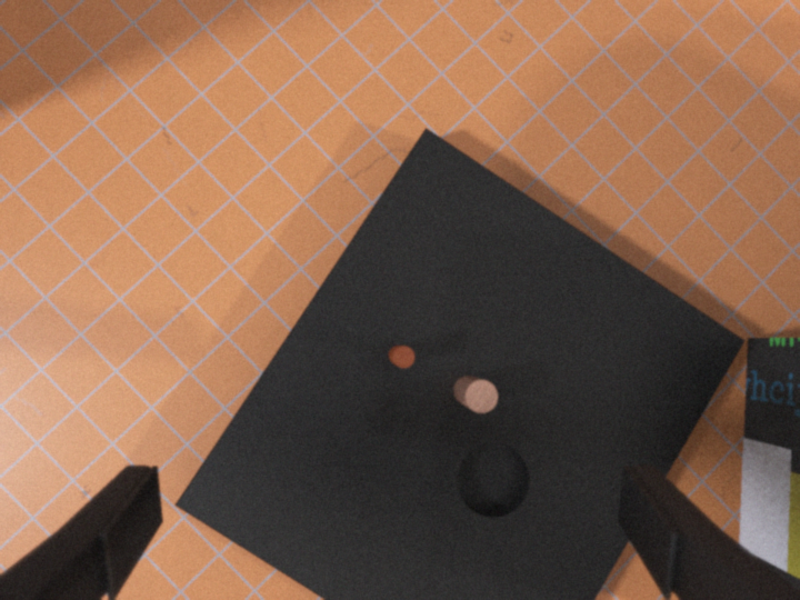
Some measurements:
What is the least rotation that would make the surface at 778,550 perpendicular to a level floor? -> Around 0 deg.
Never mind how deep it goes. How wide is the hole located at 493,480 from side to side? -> Around 0.016m.
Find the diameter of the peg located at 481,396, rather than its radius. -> Around 0.006m.
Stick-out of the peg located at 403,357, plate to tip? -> Around 0.012m.
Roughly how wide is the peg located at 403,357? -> Around 0.004m.
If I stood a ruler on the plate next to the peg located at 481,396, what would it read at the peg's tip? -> Around 0.014m.
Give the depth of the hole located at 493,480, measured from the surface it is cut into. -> Around 0.005m.
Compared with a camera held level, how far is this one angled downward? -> Around 84 deg.
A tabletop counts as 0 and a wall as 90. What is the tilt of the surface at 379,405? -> Around 0 deg.
